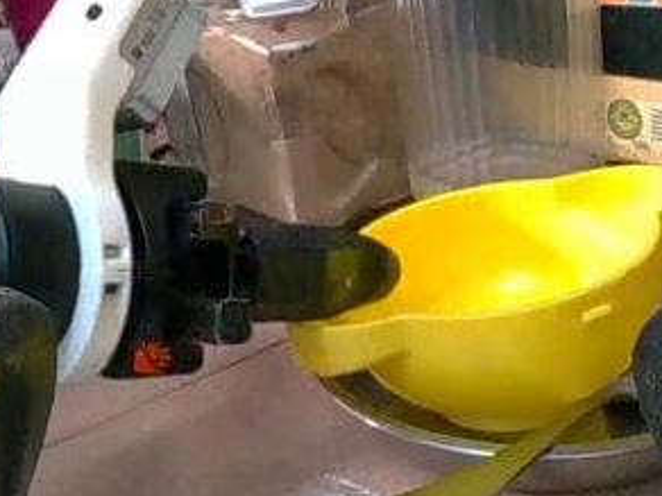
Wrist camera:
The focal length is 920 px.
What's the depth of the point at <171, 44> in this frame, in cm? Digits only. 24.9
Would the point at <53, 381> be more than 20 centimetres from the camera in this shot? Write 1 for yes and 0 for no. 0
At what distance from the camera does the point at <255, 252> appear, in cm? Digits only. 25.1
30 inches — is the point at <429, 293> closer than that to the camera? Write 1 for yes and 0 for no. 1
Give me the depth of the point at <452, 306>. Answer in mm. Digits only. 346
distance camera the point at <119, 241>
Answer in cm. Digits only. 22.1
